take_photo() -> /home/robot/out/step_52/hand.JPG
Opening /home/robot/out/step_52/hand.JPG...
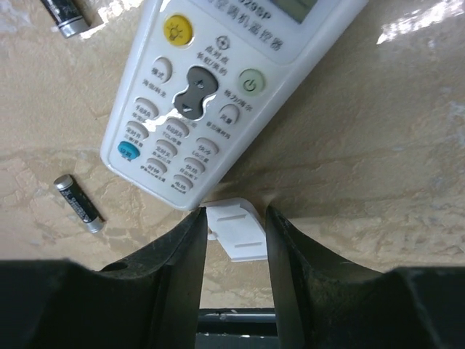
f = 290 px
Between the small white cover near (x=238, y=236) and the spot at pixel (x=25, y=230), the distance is 19.2 cm.
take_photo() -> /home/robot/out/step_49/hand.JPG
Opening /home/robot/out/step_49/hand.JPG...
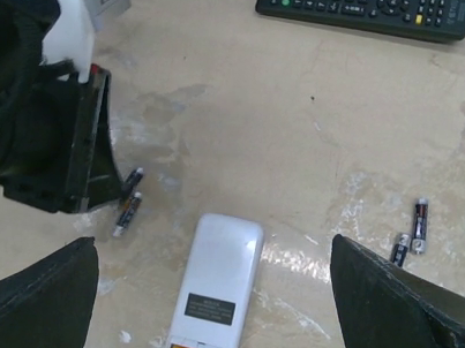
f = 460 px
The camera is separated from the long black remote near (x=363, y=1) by 40.6 cm.
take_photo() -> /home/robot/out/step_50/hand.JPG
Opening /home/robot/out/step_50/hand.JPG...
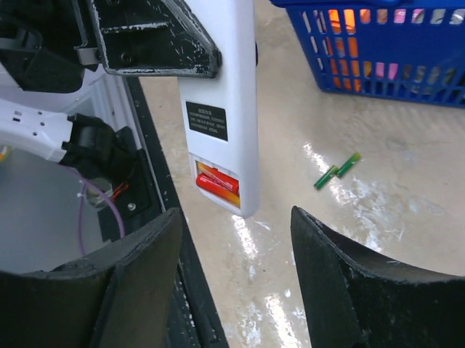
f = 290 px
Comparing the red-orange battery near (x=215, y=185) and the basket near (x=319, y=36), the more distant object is the basket.
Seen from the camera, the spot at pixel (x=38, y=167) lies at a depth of 66.5 cm.
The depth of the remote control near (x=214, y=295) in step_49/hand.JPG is 34.1 cm.
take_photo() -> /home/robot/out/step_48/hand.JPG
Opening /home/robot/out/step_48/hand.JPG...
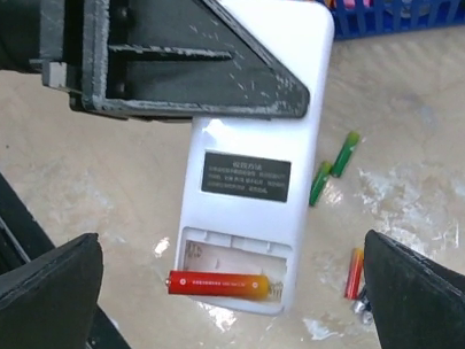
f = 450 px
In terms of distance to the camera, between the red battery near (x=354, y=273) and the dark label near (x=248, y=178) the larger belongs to the red battery.
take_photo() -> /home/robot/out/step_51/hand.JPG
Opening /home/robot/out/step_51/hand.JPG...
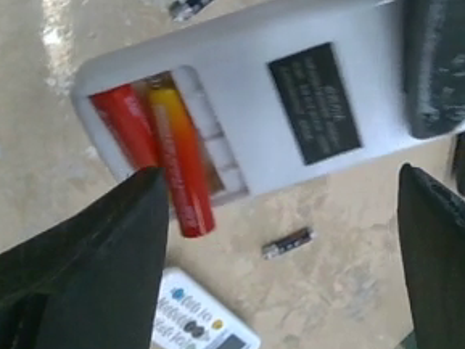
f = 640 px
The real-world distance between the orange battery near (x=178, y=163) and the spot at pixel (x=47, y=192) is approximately 23.1 cm.
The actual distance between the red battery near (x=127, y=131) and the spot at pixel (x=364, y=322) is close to 49.7 cm.
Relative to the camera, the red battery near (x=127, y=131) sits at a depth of 16.5 cm.
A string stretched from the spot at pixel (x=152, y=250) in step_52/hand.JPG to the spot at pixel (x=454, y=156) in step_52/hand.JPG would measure 11.4 cm.
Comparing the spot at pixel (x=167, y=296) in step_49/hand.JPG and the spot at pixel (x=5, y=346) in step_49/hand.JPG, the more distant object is the spot at pixel (x=167, y=296) in step_49/hand.JPG.
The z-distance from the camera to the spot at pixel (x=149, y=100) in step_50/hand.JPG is 61.8 cm.
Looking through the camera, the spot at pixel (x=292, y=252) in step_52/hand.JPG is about 8.7 cm away.
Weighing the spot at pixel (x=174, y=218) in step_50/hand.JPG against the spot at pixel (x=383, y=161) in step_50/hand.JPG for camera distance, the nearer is the spot at pixel (x=174, y=218) in step_50/hand.JPG.
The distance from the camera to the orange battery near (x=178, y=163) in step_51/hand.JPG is 16.9 cm.
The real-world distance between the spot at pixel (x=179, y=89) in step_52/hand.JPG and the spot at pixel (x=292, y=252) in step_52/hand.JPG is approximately 6.2 cm.
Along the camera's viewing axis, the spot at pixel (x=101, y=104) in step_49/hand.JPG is 30.5 cm out.
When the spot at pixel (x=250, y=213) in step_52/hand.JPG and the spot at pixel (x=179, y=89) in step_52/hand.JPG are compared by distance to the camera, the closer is the spot at pixel (x=179, y=89) in step_52/hand.JPG.
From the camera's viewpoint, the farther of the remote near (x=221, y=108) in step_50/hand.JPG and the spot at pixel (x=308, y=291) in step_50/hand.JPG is the remote near (x=221, y=108) in step_50/hand.JPG.
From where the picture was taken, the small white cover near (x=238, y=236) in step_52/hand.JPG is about 15.5 cm away.
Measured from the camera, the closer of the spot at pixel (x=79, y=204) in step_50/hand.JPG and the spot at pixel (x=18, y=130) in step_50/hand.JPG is the spot at pixel (x=18, y=130) in step_50/hand.JPG.
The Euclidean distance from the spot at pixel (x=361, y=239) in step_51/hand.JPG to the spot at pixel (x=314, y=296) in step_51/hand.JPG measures 6.4 cm.
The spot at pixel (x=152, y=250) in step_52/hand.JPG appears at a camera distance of 8.8 cm.
